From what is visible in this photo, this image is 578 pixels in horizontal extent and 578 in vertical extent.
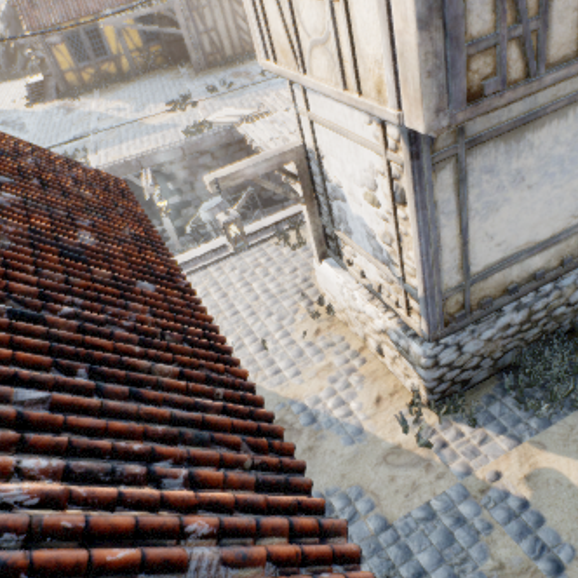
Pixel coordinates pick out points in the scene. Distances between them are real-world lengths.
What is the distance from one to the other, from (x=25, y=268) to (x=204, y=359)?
1.52m

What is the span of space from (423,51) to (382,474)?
191 inches

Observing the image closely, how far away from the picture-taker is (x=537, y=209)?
6910mm

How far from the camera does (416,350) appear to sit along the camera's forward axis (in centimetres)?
722

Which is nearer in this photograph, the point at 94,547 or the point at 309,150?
the point at 94,547

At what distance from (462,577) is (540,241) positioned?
429cm

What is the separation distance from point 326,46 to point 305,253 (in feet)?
19.2

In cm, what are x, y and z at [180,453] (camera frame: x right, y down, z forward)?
(-62, 96, 318)

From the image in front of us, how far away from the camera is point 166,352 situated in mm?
4353

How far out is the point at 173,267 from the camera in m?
6.18

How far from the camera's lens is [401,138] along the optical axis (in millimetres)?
5811

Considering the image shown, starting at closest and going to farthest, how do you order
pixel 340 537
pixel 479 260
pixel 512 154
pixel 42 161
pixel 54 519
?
pixel 54 519
pixel 340 537
pixel 512 154
pixel 479 260
pixel 42 161

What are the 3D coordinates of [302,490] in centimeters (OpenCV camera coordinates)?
(9, 129, 344)

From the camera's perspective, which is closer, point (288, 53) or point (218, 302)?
point (288, 53)

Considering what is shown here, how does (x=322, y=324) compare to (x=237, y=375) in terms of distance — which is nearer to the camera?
(x=237, y=375)

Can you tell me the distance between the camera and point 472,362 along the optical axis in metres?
7.44

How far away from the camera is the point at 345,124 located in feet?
22.9

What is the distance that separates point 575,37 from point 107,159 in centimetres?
1685

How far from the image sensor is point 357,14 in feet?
17.5

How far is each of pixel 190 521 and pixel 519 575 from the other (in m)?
4.46

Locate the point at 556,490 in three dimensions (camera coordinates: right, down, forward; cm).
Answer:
(314, 237, 613)

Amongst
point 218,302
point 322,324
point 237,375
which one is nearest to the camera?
point 237,375

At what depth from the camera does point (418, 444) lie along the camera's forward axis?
23.3ft
